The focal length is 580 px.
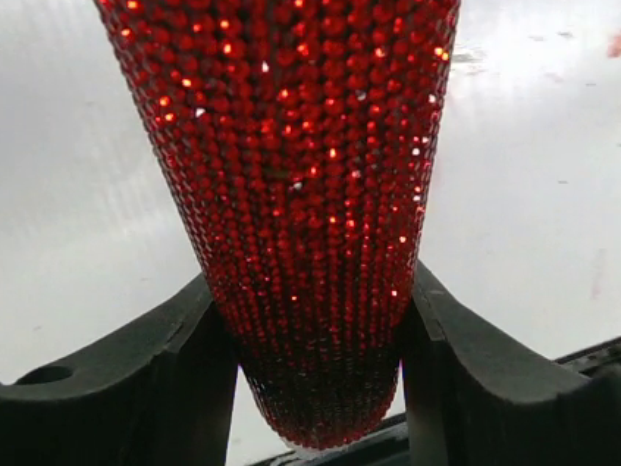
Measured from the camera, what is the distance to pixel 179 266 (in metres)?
0.243

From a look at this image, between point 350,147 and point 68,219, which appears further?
point 68,219

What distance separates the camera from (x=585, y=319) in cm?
29.4

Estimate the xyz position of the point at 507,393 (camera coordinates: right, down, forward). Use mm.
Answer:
(21, 17, 61)

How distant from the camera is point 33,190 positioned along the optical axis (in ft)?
0.719

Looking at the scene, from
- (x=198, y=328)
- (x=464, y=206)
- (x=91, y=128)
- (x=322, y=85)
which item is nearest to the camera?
(x=322, y=85)

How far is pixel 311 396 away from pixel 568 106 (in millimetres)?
186

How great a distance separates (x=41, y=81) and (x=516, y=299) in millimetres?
227

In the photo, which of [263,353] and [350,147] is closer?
[350,147]

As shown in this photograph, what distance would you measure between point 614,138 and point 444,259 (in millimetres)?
95

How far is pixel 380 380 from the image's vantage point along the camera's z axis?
12.5cm

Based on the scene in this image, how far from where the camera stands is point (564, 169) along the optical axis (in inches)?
9.96

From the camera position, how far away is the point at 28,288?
23.6cm

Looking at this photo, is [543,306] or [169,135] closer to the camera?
[169,135]

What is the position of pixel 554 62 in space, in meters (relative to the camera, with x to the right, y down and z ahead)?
(0.102, -0.071, 0.230)

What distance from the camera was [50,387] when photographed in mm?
71

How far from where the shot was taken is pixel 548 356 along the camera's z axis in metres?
0.301

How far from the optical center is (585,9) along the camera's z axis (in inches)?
8.73

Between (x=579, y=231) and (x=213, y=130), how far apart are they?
247 mm

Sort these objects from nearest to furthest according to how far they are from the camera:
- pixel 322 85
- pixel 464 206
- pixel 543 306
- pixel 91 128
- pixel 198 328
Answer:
pixel 322 85
pixel 198 328
pixel 91 128
pixel 464 206
pixel 543 306

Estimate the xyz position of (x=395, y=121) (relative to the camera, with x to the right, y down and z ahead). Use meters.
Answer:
(0.010, -0.013, 0.068)

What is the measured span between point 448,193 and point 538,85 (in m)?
0.059

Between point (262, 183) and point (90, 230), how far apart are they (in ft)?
0.581
